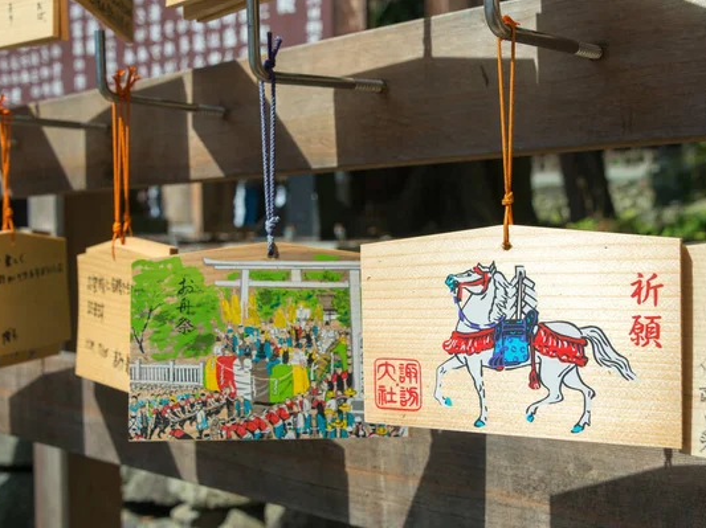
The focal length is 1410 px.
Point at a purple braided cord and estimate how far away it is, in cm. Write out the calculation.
Location: (269, 146)
Endpoints: (269, 32), (269, 257)
Size in the image = 257 - 32 = 225 px
Real size ≈ 11.2 cm
Distance = focal length × real size / size in the image = 1410 × 11.2 / 225 = 70.2 cm
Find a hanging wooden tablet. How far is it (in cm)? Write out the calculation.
Location: (526, 335)
Endpoints: (364, 322), (677, 346)
Size in the image = √((677 - 364)² + (346 - 322)²) = 314 px
Real size ≈ 12.7 cm
Distance = focal length × real size / size in the image = 1410 × 12.7 / 314 = 57.0 cm
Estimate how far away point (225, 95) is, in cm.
82.4
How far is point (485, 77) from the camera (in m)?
0.686
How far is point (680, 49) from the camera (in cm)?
61.5
